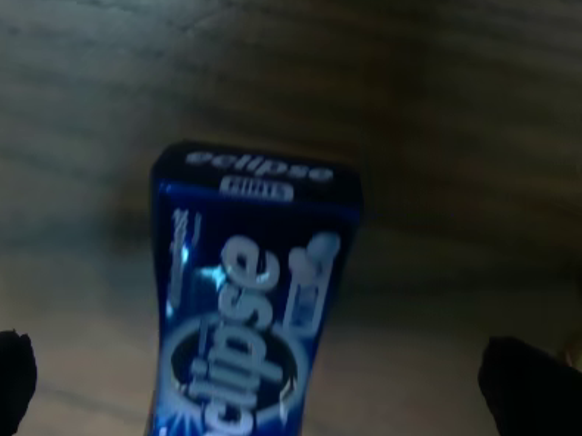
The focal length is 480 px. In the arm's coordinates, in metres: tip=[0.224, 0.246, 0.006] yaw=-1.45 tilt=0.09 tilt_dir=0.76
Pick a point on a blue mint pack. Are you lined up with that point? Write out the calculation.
Blue mint pack: at (248, 305)
Where the gripper would land: (264, 336)
Offset right in the picture ≈ -0.003 m
Offset up in the picture ≈ 0.011 m
Picture right, in the arm's axes = (cos(yaw), sin(yaw)) = (cos(-1.45), sin(-1.45)) = (0.121, -0.993)
Picture up, in the arm's axes = (-sin(yaw), cos(yaw)) = (0.993, 0.121)
Move = offset right × picture right + offset up × picture up = -0.003 × (0.121, -0.993) + 0.011 × (0.993, 0.121) = (0.011, 0.004) m
New position = tip + move = (0.224, 0.246) + (0.011, 0.004) = (0.235, 0.250) m
Length of the move = √(0.011² + 0.004²) = 0.012 m
Lined up (within 0.02 m)? 0.012 < 0.02, so yes
